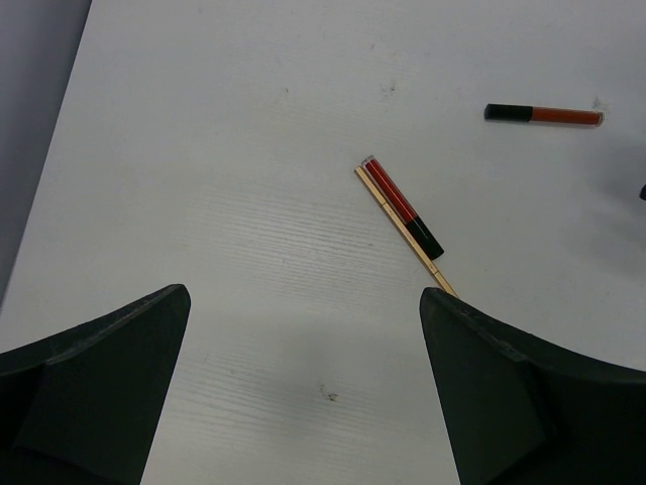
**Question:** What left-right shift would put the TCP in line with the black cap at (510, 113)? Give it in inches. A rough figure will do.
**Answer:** 7 inches to the right

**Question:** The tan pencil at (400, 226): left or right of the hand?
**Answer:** right

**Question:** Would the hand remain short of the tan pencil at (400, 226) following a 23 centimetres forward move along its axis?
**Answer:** no

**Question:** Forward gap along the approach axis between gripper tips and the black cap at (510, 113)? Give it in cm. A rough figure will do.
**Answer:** about 23 centimetres

